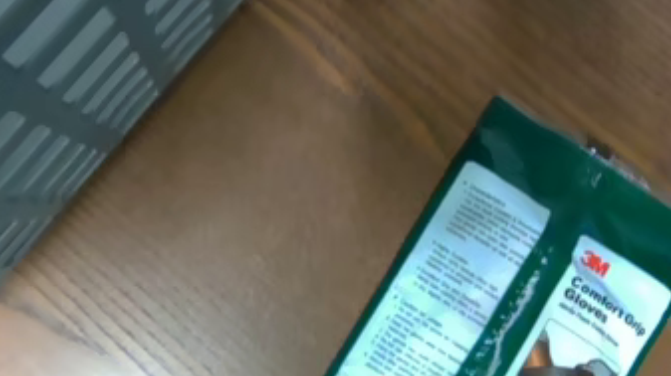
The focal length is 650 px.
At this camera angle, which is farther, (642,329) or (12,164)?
(642,329)

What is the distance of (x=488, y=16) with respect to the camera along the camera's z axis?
1.174 ft

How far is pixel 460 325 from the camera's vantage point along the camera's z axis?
325mm

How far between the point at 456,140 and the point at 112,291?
19.6 centimetres

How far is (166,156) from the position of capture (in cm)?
33.6

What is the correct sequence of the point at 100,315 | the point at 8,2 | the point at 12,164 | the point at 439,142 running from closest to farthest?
the point at 8,2 → the point at 12,164 → the point at 100,315 → the point at 439,142

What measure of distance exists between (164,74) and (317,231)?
115mm

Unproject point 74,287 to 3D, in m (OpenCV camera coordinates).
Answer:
(-0.133, 0.051, 0.325)

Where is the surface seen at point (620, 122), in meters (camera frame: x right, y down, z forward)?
(0.155, -0.036, 0.356)

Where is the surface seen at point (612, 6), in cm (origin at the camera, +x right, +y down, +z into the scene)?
(15.4, -10.1, 36.4)

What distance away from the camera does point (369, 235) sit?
0.339m

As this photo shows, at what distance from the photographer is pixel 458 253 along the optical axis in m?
0.332

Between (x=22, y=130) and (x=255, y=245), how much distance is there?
0.165 metres

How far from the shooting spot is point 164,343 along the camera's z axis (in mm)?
325

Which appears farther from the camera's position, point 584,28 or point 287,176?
point 584,28

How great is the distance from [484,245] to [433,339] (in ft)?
0.179

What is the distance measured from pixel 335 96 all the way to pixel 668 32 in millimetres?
190

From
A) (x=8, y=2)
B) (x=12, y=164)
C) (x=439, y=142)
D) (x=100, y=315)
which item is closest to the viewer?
(x=8, y=2)

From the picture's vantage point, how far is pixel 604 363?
328mm

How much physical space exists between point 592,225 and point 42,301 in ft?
0.940

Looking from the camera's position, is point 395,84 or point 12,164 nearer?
point 12,164

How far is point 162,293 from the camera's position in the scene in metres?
0.327

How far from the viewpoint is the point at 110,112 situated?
24.3cm
